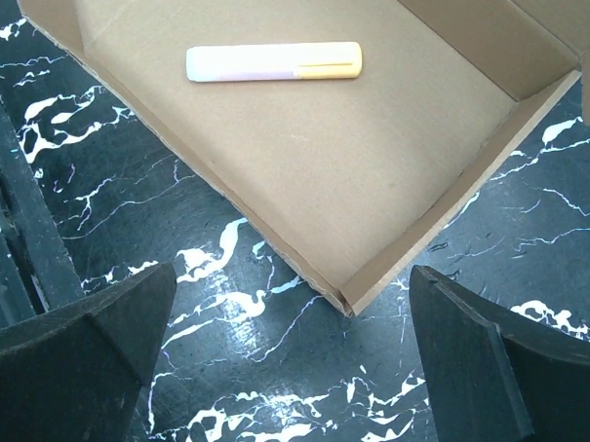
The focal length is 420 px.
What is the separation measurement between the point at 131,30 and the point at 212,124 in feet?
0.302

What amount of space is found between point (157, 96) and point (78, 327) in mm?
243

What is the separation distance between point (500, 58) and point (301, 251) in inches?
7.02

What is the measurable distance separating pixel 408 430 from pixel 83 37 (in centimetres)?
35.3

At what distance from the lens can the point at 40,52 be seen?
1.023 ft

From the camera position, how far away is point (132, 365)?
115 millimetres

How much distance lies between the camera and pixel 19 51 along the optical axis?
313 mm

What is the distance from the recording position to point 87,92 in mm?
306

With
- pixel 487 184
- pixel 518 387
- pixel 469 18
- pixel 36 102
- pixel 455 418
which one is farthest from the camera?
pixel 36 102

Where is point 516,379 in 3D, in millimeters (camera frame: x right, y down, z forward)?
(39, 28, 73)

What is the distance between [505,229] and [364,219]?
0.312 ft

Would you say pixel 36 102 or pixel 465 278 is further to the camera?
pixel 36 102

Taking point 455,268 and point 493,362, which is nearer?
point 493,362

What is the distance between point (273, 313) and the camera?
0.283 meters

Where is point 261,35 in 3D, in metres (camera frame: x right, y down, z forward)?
(-0.023, -0.131, 0.299)

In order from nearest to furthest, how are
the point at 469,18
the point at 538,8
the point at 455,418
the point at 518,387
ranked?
the point at 518,387, the point at 455,418, the point at 538,8, the point at 469,18

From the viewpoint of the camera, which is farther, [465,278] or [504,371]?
[465,278]

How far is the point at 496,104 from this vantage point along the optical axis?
0.931 ft

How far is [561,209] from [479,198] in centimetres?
5.5

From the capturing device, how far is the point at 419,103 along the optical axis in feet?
0.943

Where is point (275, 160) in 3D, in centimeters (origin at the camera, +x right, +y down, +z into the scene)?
(-1.3, -4.2, 29.0)

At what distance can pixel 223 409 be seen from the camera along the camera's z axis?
0.280 meters

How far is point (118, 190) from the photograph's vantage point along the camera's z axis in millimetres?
298
